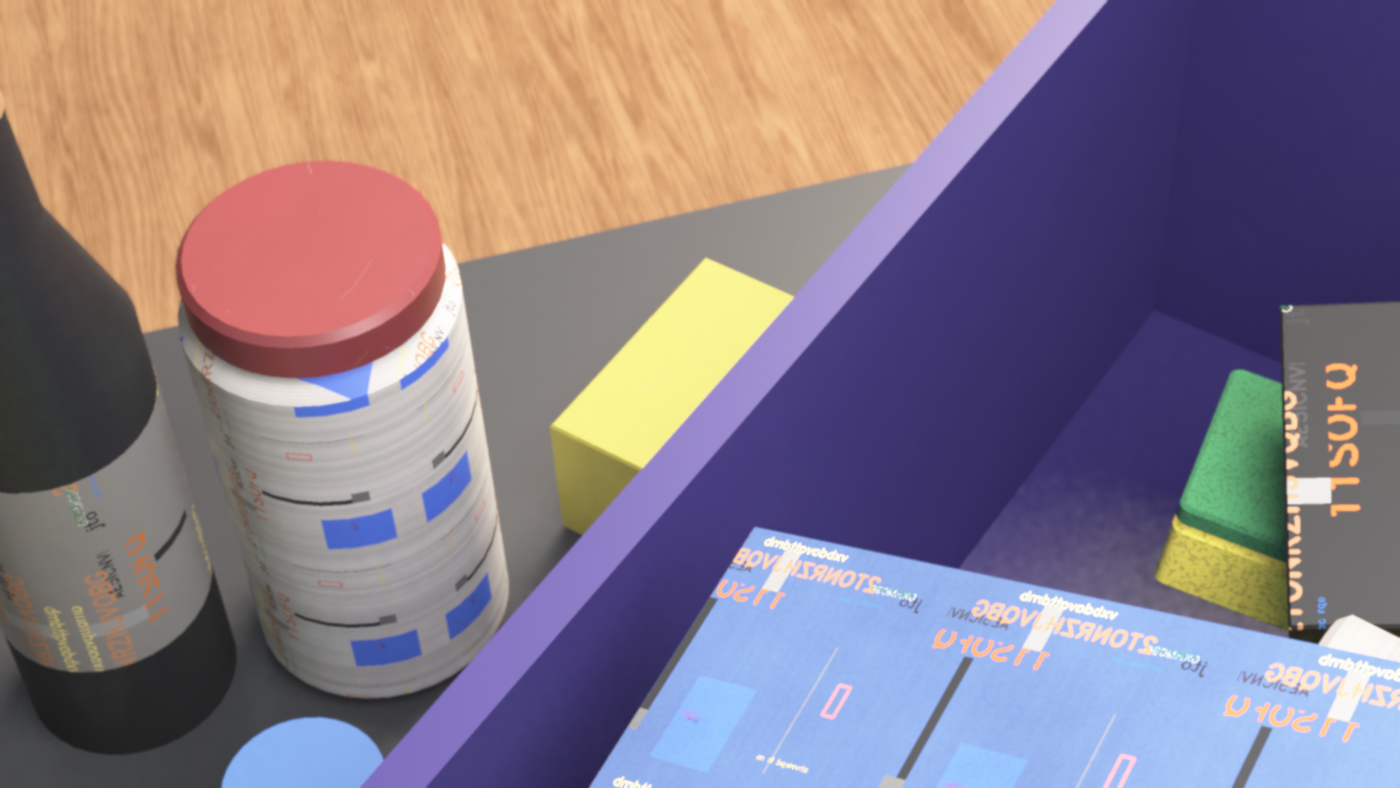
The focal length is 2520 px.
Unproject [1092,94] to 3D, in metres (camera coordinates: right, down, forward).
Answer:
(0.105, -0.080, 0.673)

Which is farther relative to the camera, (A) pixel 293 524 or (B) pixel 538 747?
(A) pixel 293 524

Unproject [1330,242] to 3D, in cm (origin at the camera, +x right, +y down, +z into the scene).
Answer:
(18.7, -4.5, 74.5)

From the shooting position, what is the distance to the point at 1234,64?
2.369 feet

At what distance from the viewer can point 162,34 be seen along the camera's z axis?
1.878 meters

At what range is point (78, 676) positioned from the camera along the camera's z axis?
685 millimetres

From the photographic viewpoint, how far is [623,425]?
727mm

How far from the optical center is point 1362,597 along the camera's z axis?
571 mm

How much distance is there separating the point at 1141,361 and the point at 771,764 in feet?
1.152

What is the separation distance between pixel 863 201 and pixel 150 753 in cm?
30.3

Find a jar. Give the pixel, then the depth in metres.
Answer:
(345,424), 0.631 metres

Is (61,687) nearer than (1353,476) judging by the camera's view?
No

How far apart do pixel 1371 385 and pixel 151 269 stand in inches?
48.83

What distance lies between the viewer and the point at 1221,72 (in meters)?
0.727

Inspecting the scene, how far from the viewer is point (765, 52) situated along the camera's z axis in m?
1.834

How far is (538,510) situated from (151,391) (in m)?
0.158

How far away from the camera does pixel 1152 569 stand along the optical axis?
2.422ft
